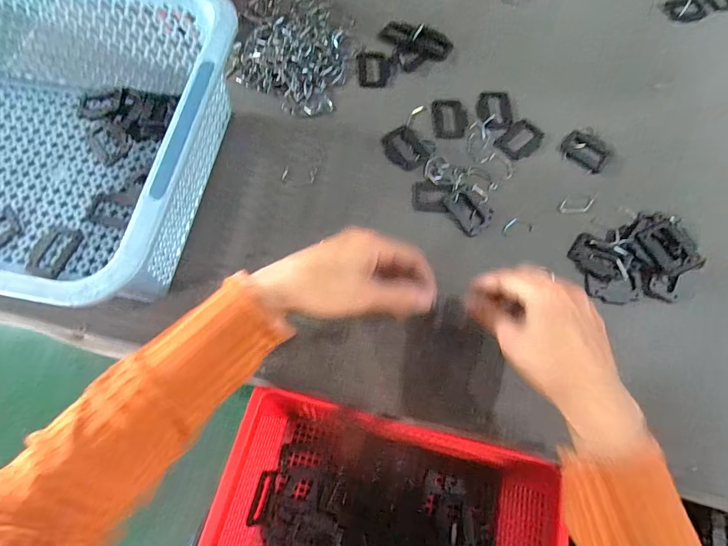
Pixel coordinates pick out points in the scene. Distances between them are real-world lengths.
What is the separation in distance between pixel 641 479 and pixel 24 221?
56.5 cm

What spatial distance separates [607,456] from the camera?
231mm

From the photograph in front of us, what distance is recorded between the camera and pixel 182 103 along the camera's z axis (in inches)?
12.04

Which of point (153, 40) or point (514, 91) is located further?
point (514, 91)

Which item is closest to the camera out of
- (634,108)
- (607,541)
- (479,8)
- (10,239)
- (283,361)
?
(607,541)

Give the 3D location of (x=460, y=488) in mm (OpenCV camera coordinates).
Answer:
(106, 236, 425)

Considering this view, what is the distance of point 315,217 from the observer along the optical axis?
0.397 meters

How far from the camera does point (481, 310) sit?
0.306 meters

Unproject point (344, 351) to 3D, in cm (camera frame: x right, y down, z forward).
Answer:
(-1.8, 7.3, 36.1)

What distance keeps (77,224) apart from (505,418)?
456 millimetres

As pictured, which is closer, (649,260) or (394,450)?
(649,260)

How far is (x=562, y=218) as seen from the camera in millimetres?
406

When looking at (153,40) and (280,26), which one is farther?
(280,26)

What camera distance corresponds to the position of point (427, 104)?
0.455 meters

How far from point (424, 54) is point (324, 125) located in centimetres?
16.2

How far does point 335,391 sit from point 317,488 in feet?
0.494

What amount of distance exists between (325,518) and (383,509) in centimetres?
6.2

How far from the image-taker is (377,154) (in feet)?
1.407

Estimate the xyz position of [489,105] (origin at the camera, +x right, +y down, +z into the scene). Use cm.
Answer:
(14.7, -19.7, 45.6)

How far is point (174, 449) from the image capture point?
0.863 ft

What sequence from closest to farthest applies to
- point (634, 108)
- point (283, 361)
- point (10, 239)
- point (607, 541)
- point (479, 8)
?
1. point (607, 541)
2. point (283, 361)
3. point (10, 239)
4. point (634, 108)
5. point (479, 8)

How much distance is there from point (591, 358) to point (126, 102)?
524mm

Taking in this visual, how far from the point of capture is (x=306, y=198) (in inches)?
16.02
